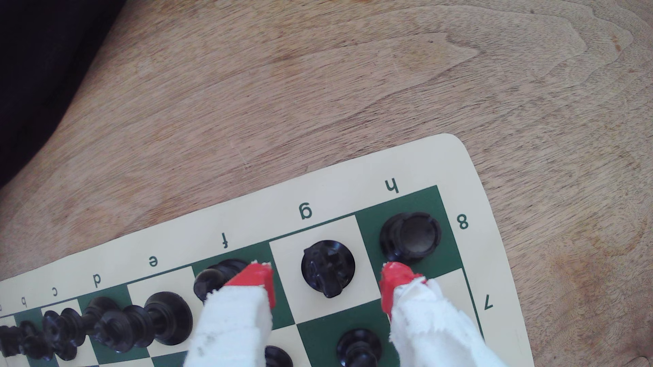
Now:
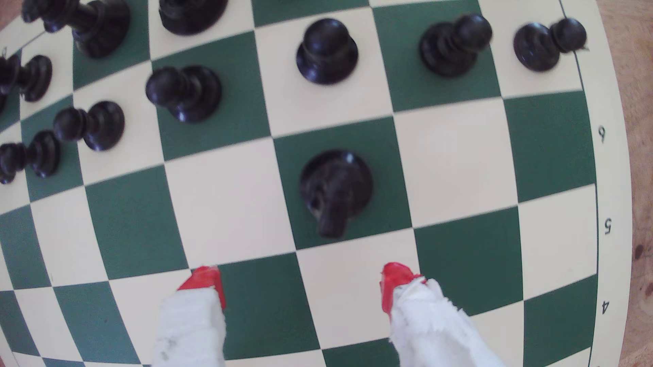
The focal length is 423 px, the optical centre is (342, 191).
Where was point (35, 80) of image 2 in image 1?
[65, 349]
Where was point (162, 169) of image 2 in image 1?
out of view
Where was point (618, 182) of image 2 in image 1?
out of view
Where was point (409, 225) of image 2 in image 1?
out of view
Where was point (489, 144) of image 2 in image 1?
out of view
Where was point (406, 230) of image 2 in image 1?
out of view
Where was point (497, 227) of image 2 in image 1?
out of view
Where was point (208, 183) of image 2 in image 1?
out of view
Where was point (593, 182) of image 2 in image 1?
out of view
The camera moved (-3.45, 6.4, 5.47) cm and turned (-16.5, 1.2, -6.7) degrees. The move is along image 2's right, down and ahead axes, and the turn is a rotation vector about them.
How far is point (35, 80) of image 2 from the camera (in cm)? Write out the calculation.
Same point in image 1: (65, 349)
Lens distortion: too large to triangulate
Depth by eye ≈ 11.4 cm
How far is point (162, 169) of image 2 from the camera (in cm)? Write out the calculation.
Same point in image 1: out of view, so can't triangulate
Depth by eye ≈ 12.9 cm
